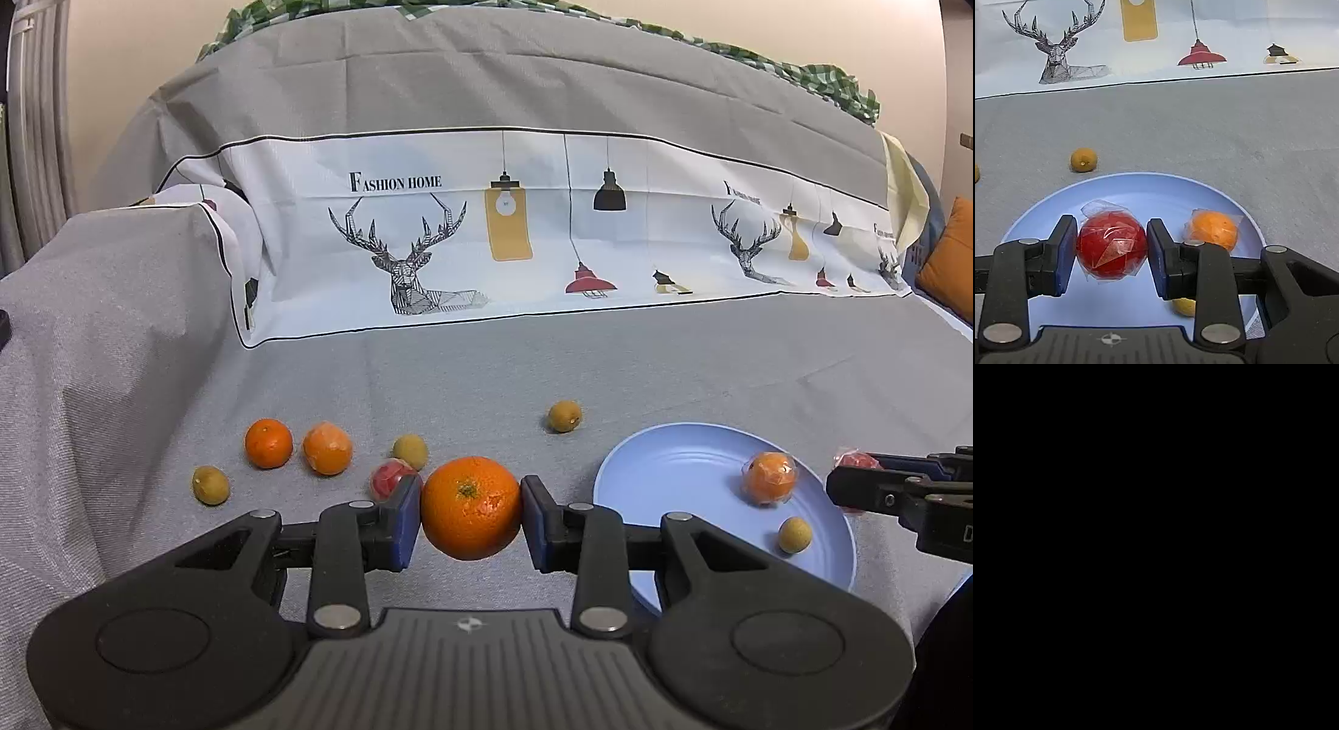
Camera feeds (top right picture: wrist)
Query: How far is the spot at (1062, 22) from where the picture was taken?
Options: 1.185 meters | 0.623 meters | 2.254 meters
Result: 0.623 meters
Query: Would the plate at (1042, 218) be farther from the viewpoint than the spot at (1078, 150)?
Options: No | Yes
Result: No
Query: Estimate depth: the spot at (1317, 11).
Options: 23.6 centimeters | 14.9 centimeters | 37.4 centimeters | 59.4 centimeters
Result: 59.4 centimeters
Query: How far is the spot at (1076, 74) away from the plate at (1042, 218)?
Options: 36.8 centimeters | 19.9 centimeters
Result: 36.8 centimeters
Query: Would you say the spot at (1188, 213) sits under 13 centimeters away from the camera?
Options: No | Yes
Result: No
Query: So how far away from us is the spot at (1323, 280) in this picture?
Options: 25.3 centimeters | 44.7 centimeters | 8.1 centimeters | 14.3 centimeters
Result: 8.1 centimeters
